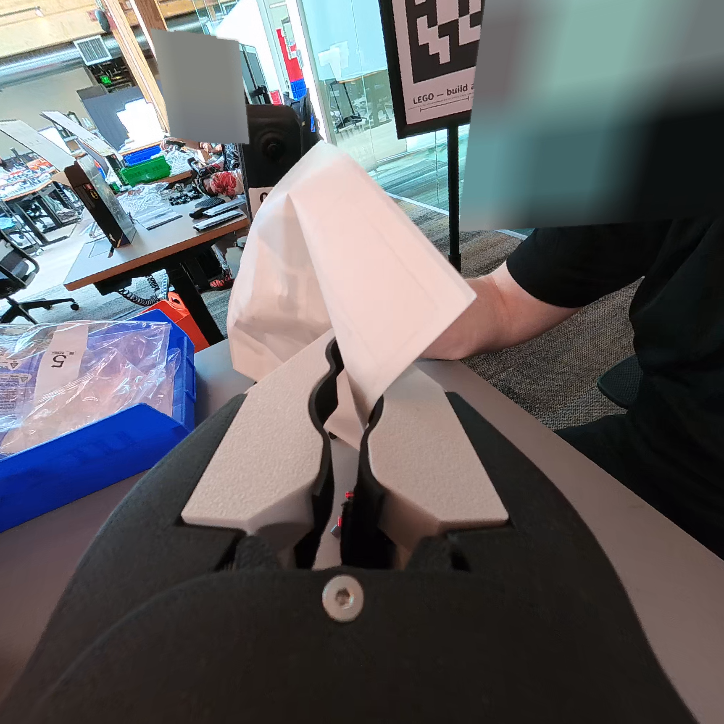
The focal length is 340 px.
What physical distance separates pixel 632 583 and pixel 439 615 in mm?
290

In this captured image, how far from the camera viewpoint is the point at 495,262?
2.035 metres

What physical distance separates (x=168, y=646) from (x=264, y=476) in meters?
0.031

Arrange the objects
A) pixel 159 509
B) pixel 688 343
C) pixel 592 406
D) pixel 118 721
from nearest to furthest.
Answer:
pixel 118 721, pixel 159 509, pixel 688 343, pixel 592 406

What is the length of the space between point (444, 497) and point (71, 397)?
447mm

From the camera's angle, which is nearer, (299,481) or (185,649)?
(185,649)

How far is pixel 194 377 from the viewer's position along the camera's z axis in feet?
1.533

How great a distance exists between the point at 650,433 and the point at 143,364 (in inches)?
23.81

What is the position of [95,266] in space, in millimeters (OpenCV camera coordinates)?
(-1095, -389, 1325)

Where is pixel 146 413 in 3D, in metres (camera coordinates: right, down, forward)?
(-0.226, 0.054, 0.338)

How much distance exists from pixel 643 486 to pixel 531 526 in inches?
18.21

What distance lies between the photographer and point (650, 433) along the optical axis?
1.254ft

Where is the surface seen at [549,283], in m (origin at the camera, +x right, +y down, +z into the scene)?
(0.207, -0.087, 0.391)

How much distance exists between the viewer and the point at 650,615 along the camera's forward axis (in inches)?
9.10

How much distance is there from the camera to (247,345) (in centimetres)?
16.1

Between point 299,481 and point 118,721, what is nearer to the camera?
point 118,721

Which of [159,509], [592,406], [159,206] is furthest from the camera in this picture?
[159,206]

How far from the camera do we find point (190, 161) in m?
2.041

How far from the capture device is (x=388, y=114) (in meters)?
3.322

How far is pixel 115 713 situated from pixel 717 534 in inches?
18.63

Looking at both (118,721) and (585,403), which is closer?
(118,721)

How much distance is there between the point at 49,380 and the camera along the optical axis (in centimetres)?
38.9

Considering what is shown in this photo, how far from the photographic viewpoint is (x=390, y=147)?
12.964ft
